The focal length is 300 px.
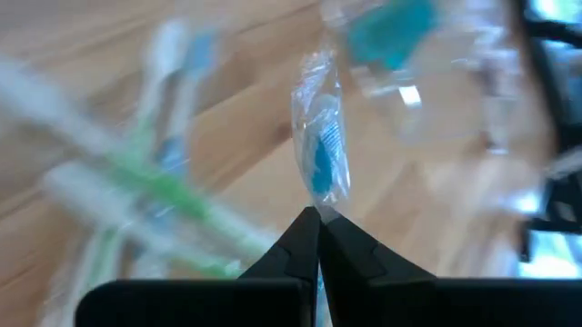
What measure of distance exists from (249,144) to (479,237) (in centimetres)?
34.6

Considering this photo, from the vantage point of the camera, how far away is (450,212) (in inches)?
13.36

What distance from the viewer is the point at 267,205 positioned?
0.632 ft

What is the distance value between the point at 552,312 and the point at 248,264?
15.5 cm

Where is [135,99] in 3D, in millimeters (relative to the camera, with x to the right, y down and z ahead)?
(-81, -35, 151)

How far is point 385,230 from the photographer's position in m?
0.26

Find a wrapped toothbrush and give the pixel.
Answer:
(320, 155)

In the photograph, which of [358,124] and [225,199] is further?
[358,124]

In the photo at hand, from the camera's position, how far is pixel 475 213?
0.38 m

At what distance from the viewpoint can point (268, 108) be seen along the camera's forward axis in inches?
8.01

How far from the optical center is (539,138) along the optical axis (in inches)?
23.23

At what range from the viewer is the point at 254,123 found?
195 mm

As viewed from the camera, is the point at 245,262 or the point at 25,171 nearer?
the point at 25,171

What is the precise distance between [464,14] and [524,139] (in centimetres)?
26.7

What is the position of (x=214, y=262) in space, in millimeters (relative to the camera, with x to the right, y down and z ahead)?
(-44, 53, 162)

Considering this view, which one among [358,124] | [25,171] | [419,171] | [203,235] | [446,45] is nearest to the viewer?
[25,171]

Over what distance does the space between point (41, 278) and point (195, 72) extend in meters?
0.12

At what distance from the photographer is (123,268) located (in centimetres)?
13.8
